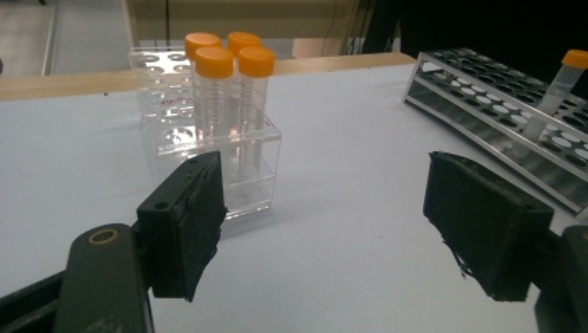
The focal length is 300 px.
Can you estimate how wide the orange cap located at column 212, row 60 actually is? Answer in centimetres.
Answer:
2.0cm
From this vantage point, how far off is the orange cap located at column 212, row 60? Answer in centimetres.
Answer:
15.8cm
